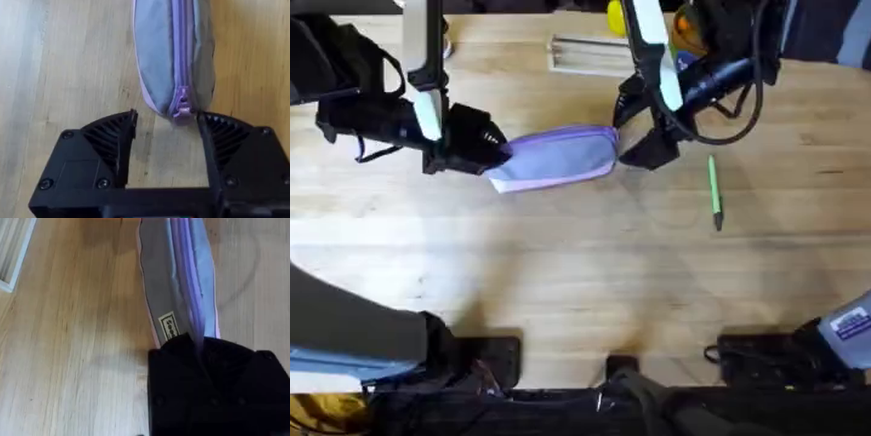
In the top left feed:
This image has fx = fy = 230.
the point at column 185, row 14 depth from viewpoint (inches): 7.5
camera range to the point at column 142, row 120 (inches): 10.8
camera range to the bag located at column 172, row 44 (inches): 7.5
